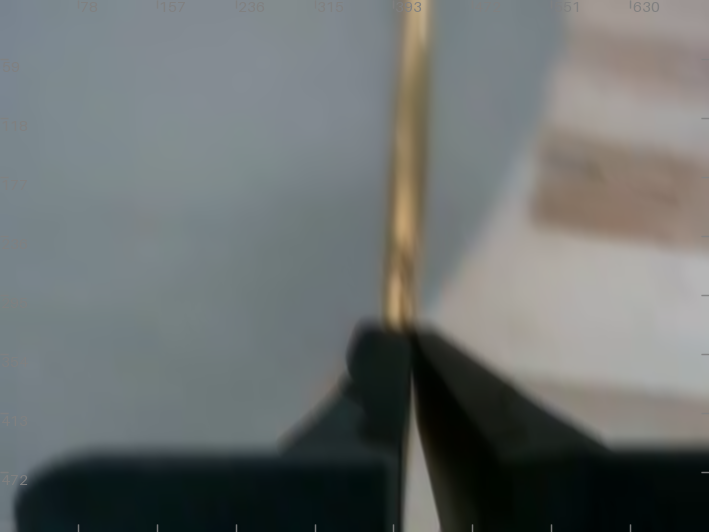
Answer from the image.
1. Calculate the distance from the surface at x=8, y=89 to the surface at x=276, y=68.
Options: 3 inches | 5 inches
3 inches
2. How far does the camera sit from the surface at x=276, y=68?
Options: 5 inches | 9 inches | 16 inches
5 inches
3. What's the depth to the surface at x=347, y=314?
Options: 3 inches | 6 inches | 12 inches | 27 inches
6 inches
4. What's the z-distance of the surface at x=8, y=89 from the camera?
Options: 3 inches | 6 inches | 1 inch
6 inches
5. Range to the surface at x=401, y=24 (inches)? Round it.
5 inches.
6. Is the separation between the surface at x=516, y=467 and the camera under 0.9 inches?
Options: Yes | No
No
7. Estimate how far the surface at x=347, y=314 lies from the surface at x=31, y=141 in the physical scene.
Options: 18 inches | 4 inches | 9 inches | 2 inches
4 inches
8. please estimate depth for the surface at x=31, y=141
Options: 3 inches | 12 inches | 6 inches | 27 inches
6 inches
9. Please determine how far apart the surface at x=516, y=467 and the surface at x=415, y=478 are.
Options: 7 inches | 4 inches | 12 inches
4 inches
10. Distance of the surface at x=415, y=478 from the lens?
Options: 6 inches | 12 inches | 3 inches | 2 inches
6 inches
